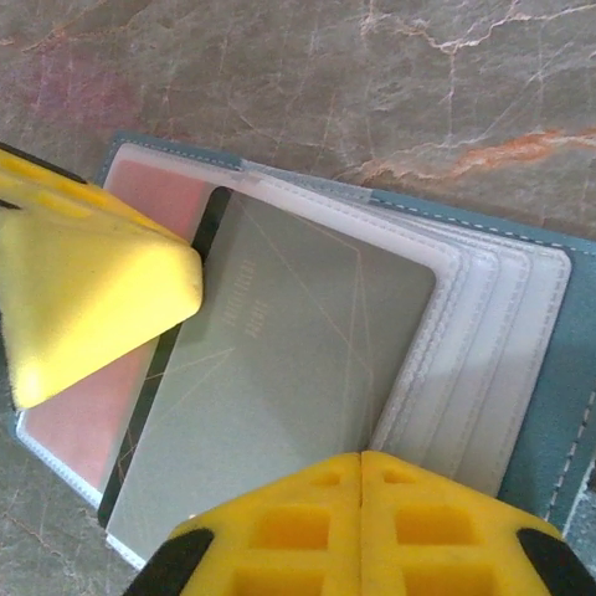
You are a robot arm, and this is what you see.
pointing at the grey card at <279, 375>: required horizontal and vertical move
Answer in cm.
Left 2 cm, up 1 cm
